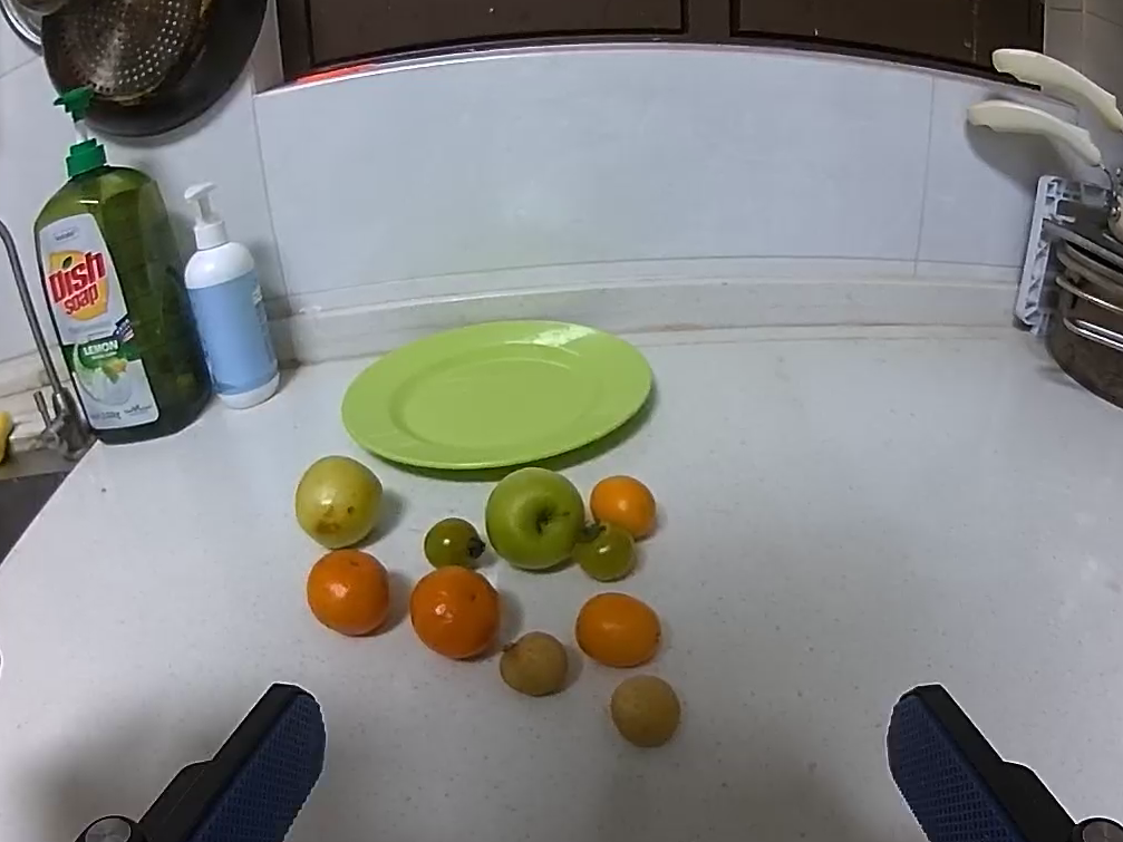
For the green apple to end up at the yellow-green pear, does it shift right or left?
left

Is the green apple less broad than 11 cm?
yes

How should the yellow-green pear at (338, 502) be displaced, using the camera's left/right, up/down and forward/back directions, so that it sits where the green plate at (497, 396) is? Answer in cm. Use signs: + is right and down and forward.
(6.0, -7.2, 15.3)

